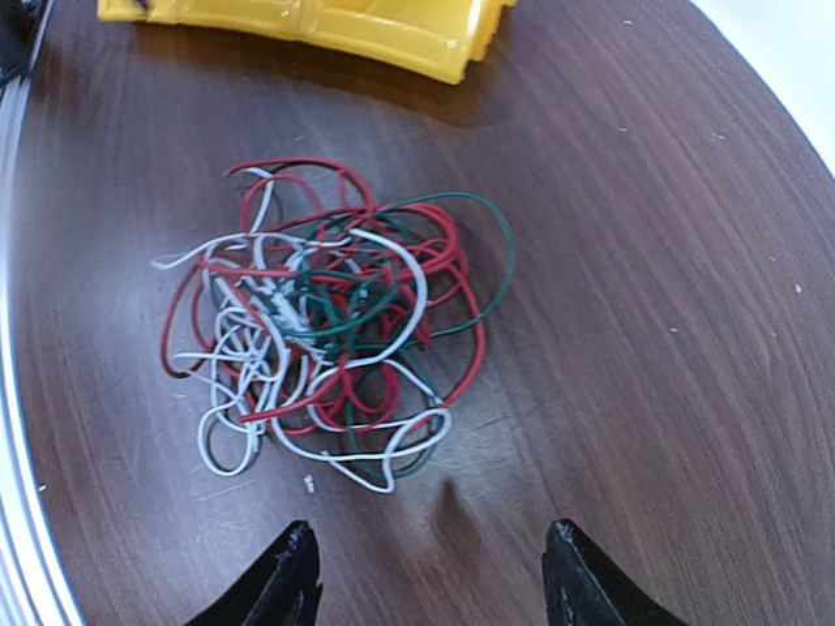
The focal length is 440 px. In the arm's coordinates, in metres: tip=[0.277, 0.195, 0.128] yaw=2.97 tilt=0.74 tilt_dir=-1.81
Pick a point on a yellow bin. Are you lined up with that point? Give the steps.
Yellow bin: pixel (431, 38)
Spot straight below the gripper: (415, 499)
Error right in the image ≈ 0.009 m
Error up in the image ≈ 0.260 m
Image right, in the arm's axes = (cos(yaw), sin(yaw)) = (cos(2.97), sin(2.97)) = (-0.985, 0.171)
Image up, in the arm's axes = (-sin(yaw), cos(yaw)) = (-0.171, -0.985)
Move = error right × image right + error up × image up = 0.009 × (-0.985, 0.171) + 0.260 × (-0.171, -0.985) = (-0.053, -0.255) m
New position = tip + move = (0.277, 0.195) + (-0.053, -0.255) = (0.224, -0.060) m
Length of the move = √((-0.053)² + (-0.255)²) = 0.260 m
Lined up (within 0.02 m)? 0.260 ≥ 0.02, so no
